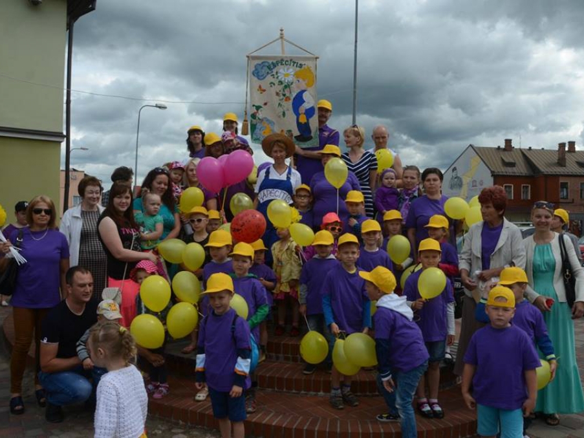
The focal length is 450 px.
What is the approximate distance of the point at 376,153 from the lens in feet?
21.0

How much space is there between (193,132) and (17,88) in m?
7.10

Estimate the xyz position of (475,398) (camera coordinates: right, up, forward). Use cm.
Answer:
(125, -123, 305)

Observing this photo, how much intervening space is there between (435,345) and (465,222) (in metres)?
1.77

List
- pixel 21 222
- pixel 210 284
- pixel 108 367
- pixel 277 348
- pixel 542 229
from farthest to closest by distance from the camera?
pixel 21 222, pixel 277 348, pixel 542 229, pixel 210 284, pixel 108 367

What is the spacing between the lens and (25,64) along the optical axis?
11.6 meters

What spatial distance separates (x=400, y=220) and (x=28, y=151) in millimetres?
10332

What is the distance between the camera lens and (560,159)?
153 feet

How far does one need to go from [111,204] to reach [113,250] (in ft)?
1.59

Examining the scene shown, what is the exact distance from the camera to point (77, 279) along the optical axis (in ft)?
12.9

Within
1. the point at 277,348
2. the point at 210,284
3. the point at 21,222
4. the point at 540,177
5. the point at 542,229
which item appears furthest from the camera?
the point at 540,177

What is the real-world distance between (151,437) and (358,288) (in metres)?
2.17

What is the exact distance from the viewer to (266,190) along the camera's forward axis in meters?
5.70

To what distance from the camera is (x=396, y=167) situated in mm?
6543

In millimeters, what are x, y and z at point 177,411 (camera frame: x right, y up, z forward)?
(-1024, -1729, 4094)

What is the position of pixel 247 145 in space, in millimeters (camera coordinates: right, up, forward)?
(-680, 1130, 6956)

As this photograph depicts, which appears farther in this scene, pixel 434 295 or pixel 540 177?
pixel 540 177

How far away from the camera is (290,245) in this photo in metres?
5.18

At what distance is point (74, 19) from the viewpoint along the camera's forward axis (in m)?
13.6

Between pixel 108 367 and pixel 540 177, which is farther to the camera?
pixel 540 177

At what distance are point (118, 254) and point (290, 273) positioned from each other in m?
1.80

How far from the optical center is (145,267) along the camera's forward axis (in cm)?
446

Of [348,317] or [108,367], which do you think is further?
[348,317]
